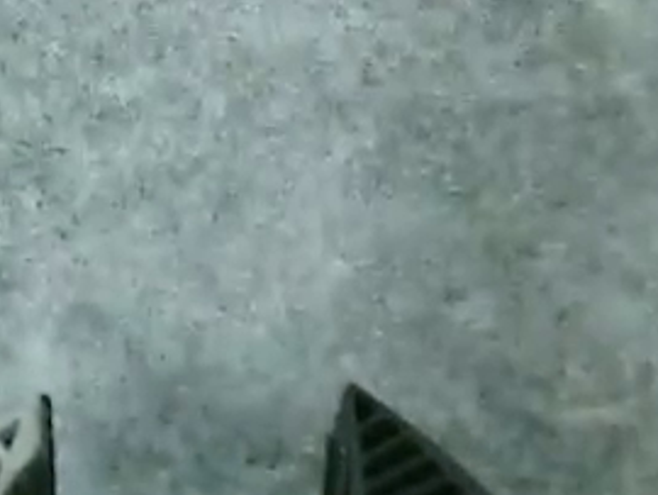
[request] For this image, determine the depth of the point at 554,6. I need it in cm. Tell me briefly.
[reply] The camera is separated from the point at 554,6 by 19.6 centimetres.
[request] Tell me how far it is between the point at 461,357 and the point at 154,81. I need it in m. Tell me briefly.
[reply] distance from the point at 461,357 to the point at 154,81 is roughly 0.067 metres
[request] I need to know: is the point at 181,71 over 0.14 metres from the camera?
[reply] yes
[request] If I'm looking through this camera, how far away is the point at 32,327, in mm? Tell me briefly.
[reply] Relative to the camera, the point at 32,327 sits at a depth of 165 millimetres.
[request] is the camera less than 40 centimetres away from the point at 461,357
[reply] yes
